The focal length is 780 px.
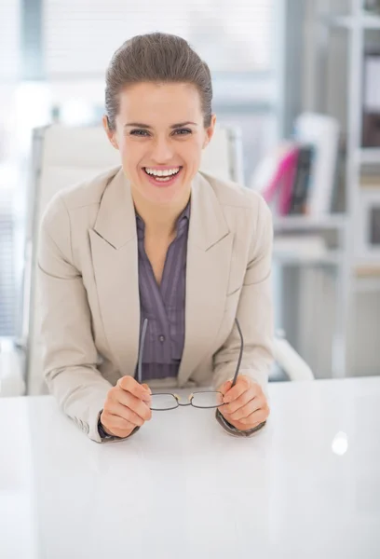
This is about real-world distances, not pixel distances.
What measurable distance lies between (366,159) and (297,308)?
0.70 m

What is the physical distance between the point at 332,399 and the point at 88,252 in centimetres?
48

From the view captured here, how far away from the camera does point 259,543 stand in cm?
88

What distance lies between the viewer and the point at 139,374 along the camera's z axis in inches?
54.2

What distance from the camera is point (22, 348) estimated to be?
1667 millimetres

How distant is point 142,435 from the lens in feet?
3.84

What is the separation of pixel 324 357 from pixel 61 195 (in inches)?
81.2

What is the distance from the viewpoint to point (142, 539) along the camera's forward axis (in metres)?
0.88

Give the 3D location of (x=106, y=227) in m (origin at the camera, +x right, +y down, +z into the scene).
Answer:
(-0.15, -0.09, 1.36)

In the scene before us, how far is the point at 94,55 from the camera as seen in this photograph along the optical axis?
296cm

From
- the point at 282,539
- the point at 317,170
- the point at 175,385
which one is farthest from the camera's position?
the point at 317,170

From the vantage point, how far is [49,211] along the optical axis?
1389 mm

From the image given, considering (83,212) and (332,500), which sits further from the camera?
(83,212)

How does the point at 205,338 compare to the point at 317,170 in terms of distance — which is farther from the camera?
the point at 317,170

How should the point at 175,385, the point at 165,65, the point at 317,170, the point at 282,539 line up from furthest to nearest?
the point at 317,170 → the point at 175,385 → the point at 165,65 → the point at 282,539

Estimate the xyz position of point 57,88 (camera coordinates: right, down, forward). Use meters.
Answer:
(-0.50, -0.72, 2.96)

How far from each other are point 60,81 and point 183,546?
7.82ft

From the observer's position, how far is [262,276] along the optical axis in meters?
1.44

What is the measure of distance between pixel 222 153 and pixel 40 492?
1.06 meters

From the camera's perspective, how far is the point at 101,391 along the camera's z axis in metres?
1.27

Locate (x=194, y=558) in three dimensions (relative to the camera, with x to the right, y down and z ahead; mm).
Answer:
(5, 302, 849)

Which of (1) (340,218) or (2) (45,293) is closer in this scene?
(2) (45,293)

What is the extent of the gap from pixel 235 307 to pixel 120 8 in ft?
6.16
